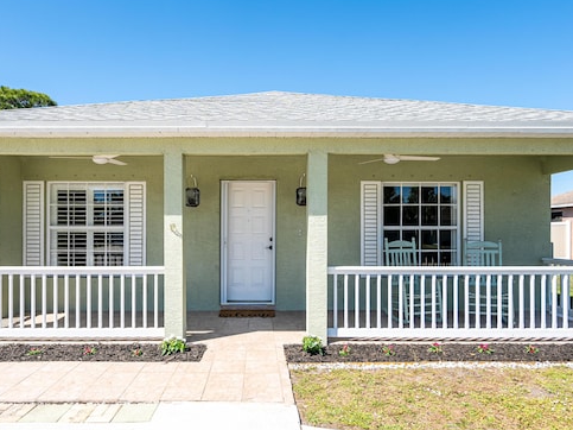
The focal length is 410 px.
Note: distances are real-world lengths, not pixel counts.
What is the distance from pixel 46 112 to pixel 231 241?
3.49 metres

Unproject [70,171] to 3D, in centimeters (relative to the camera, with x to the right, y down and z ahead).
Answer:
(-374, -75, 691)

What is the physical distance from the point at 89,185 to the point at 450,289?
6.48 meters

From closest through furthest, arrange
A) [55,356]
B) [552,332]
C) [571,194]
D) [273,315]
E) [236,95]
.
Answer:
[55,356] < [552,332] < [273,315] < [236,95] < [571,194]

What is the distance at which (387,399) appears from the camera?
3749mm

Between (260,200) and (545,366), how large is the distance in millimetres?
4643

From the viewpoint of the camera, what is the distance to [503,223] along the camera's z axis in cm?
754

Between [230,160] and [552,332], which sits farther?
[230,160]

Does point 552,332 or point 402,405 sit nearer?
point 402,405

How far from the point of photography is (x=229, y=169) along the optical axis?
716 centimetres

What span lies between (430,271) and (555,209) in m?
18.6

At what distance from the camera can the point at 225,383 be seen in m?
4.02

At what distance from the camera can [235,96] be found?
8.27 meters

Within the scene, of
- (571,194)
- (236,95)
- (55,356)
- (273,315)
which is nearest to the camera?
(55,356)

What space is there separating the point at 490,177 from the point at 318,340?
458 centimetres

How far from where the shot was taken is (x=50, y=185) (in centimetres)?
692

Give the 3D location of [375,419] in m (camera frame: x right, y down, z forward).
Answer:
(0.72, 1.66, 3.35)

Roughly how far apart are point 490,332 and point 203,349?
375 centimetres

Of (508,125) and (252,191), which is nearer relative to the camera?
(508,125)

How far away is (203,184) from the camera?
7.12 meters

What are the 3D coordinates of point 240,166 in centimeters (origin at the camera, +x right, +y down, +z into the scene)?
(-81, -84, 718)

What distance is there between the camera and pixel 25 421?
313 cm

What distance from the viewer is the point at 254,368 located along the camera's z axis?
14.6ft
